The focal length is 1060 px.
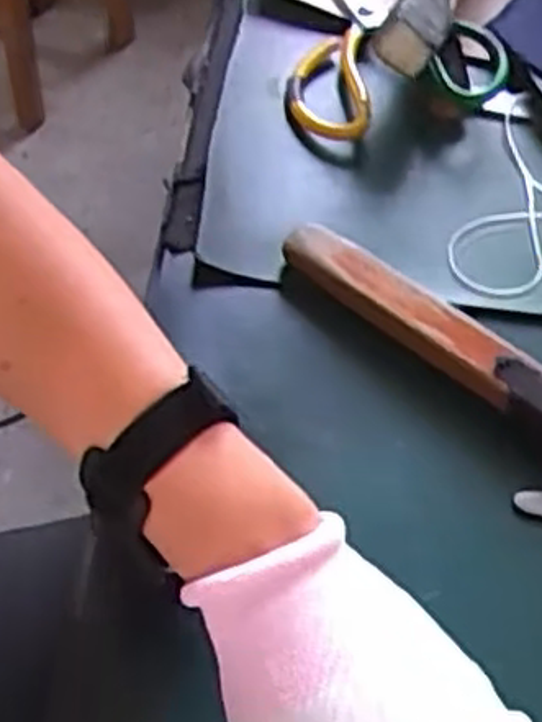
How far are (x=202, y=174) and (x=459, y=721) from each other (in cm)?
35.4

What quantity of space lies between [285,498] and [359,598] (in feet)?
0.151

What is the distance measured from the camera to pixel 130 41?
5.911ft

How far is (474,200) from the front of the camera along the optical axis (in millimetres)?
642

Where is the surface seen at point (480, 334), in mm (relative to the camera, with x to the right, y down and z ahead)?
(108, -14, 551)

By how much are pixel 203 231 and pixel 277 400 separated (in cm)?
10.9

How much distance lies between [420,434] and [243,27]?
1.064 ft

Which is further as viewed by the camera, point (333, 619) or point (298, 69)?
point (298, 69)

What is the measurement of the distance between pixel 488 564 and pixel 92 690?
0.622 ft

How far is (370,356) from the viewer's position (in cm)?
56.5

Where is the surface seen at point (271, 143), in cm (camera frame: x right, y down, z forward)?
(0.0, -13.7, 65.4)

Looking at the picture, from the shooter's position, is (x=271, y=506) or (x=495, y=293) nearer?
(x=271, y=506)

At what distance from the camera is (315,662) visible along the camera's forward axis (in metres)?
0.392

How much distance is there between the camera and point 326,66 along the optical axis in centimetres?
69.0

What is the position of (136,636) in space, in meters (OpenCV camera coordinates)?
(-0.060, 0.121, 0.482)

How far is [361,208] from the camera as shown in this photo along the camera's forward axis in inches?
24.40

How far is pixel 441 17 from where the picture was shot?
0.628m

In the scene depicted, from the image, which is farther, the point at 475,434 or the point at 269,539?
the point at 475,434

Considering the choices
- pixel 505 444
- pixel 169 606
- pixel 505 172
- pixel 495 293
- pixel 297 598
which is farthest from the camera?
pixel 505 172

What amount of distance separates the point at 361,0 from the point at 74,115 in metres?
1.031

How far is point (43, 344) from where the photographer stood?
0.426 metres

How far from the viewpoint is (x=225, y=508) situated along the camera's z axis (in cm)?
40.8

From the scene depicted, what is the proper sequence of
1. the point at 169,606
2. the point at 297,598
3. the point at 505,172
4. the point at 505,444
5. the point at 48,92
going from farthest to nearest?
1. the point at 48,92
2. the point at 505,172
3. the point at 505,444
4. the point at 169,606
5. the point at 297,598
